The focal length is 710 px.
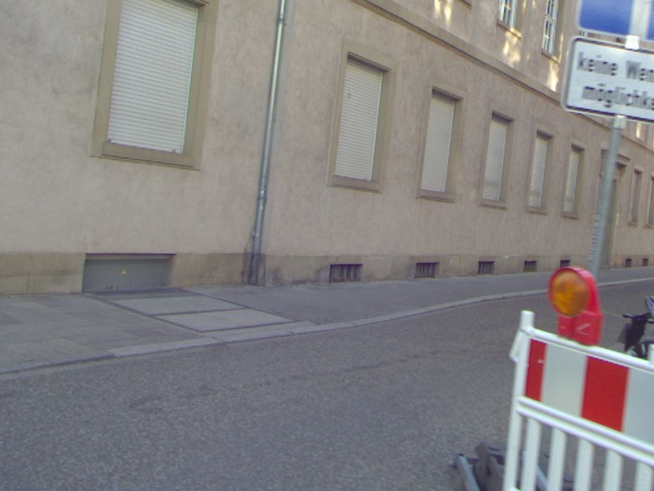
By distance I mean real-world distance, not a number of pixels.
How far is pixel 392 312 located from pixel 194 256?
2.95 meters

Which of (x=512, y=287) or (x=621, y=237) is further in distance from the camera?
(x=621, y=237)

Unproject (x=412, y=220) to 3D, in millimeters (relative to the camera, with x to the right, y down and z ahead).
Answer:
(1751, -475, 14400)

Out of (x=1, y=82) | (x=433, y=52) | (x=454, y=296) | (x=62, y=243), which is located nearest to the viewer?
(x=1, y=82)

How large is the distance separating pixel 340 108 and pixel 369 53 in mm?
1267

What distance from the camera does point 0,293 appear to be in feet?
27.3

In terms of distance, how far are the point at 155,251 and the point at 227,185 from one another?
1.50 metres

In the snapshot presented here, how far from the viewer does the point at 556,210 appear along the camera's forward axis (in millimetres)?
20778

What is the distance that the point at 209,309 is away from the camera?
361 inches

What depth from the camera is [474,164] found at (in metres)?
16.2

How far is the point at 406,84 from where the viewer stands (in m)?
13.6

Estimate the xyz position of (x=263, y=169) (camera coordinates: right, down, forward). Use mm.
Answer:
(-962, -1133, 11161)

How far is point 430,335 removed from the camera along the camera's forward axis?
907 cm

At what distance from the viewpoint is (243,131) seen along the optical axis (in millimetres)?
10852

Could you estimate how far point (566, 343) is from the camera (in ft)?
31.2

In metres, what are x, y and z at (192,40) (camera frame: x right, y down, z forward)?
(-1.85, -2.75, 10.11)

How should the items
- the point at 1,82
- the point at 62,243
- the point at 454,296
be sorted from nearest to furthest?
1. the point at 1,82
2. the point at 62,243
3. the point at 454,296

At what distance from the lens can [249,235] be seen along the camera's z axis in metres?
11.2

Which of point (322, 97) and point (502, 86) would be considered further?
point (502, 86)

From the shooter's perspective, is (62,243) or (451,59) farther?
(451,59)

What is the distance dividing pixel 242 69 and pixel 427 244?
603 cm

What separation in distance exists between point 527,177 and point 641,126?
53.3 ft

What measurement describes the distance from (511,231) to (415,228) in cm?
489
